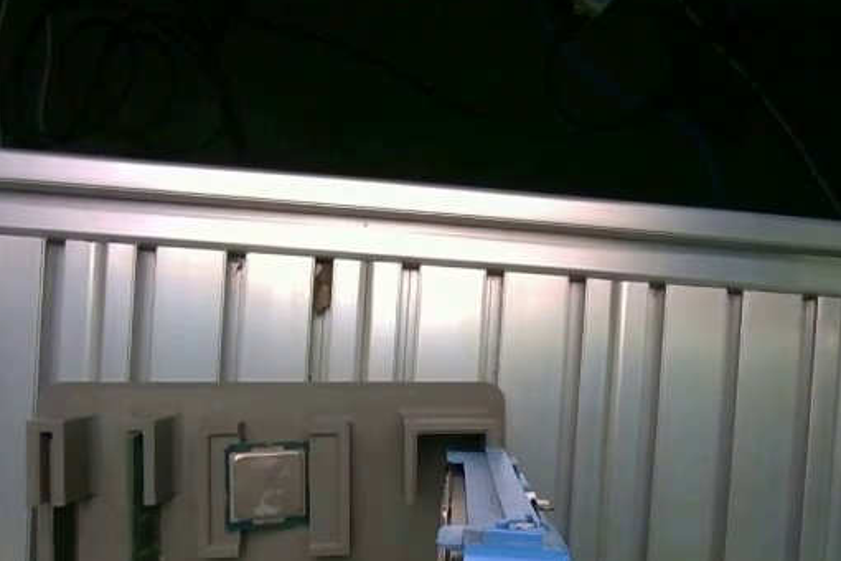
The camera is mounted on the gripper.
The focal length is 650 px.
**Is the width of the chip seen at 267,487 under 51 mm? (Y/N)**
Y.

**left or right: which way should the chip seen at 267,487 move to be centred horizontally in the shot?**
Right.

